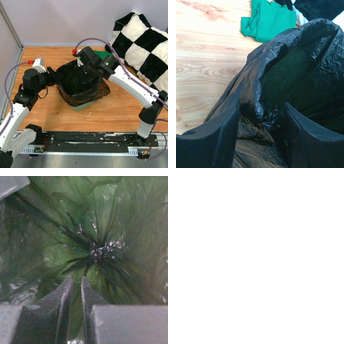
Along the viewing direction, how far away is point 235,125?
A) 3.0 cm B) 11.5 cm C) 5.9 cm
B) 11.5 cm

What distance separates the green cloth @ 267,19 from point 235,125?
A) 75.5 cm B) 44.1 cm C) 15.0 cm D) 25.7 cm
B) 44.1 cm

Tell me the distance from the viewpoint to point 211,29.
A) 41.3 cm B) 24.3 cm C) 70.4 cm
A) 41.3 cm

